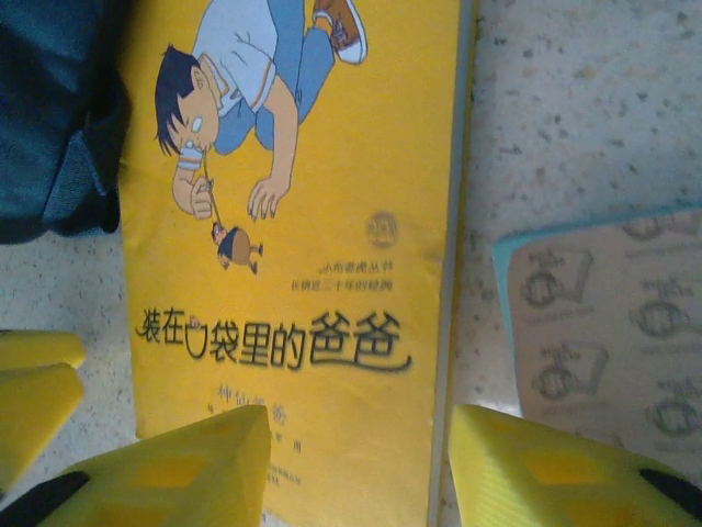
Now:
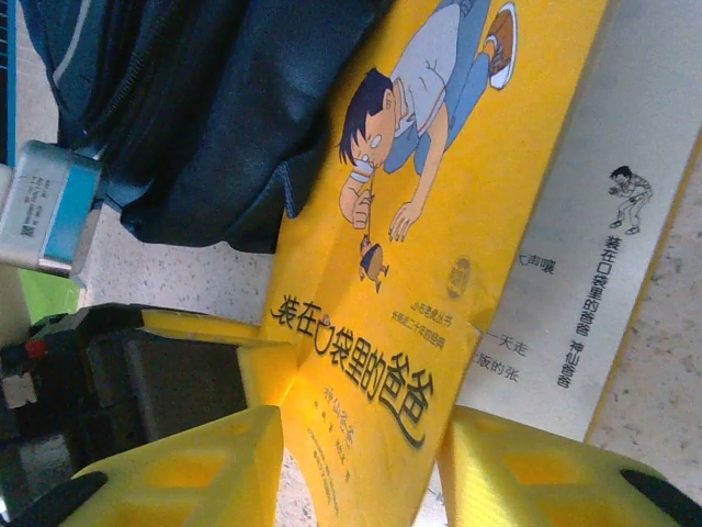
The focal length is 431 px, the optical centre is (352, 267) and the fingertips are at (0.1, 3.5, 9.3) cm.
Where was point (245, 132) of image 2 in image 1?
[10, 117]
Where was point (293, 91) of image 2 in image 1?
[50, 55]
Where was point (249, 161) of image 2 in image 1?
[31, 147]
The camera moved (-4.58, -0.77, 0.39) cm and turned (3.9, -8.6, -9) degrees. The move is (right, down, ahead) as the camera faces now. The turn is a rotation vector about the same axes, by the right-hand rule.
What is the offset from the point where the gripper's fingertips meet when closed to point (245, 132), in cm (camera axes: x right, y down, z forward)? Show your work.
In image 1: (10, 117)
Lens distortion: small
With the camera's turn undone = (10, 117) rotated by (-3.9, 8.6, 9) degrees = (132, 121)
Parallax in x = 132 − 245 = -113 px
Pixels from centre = 132 − 352 = -220 px
Depth = (focal length × move right − pixels from centre × move ahead) / parallax = (431 × (-4.58) − (-220) × 0.39) / (-113) = (-1973.98 − (-85.8)) / (-113) = -1888.18 / (-113) = 16.7 cm
Right of the camera = (x − centre x) × depth / focal length = (245 − 352) × 16.7 / 431 = -4.1 cm
Down from the camera = (y − centre y) × depth / focal length = (132 − 267) × 16.7 / 431 = -5.2 cm
From the fingertips = (right, down, depth) − fingertips = (-4.1, -5.2, 16.7) − (0.1, 3.5, 9.3) = (-4.2, -8.7, 7.4) cm
Is that point where the fingertips would close? no
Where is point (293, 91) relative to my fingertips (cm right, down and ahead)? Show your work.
In image 1: (50, 55)
Lens distortion: small
With the camera's turn undone = (50, 55) rotated by (-3.9, 8.6, 9) degrees = (175, 71)
Parallax in x = 175 − 293 = -118 px
Pixels from centre = 175 − 352 = -177 px
Depth = (focal length × move right − pixels from centre × move ahead) / parallax = (431 × (-4.58) − (-177) × 0.39) / (-118) = (-1973.98 − (-69.03)) / (-118) = -1904.95 / (-118) = 16.1 cm
Right of the camera = (x − centre x) × depth / focal length = (293 − 352) × 16.1 / 431 = -2.2 cm
Down from the camera = (y − centre y) × depth / focal length = (91 − 267) × 16.1 / 431 = -6.6 cm
From the fingertips = (right, down, depth) − fingertips = (-2.2, -6.6, 16.1) − (0.1, 3.5, 9.3) = (-2.3, -10.1, 6.8) cm
Is that point where the fingertips would close? no
